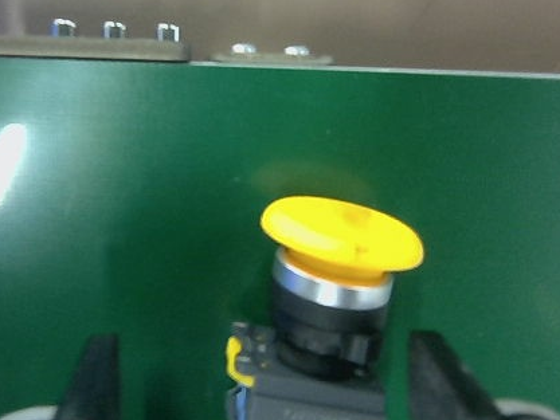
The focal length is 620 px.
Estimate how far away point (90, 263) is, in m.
0.171
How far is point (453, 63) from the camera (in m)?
0.238
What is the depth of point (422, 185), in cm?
17.1
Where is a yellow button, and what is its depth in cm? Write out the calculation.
Location: (344, 242)
Edge pixels: (262, 219), (419, 263)
Size in the image = sqrt((419 - 262)^2 + (263 - 219)^2) = 163 px
True size ≈ 4.1 cm
Depth = focal length * true size / size in the image = 620 * 4.1 / 163 = 15.6 cm
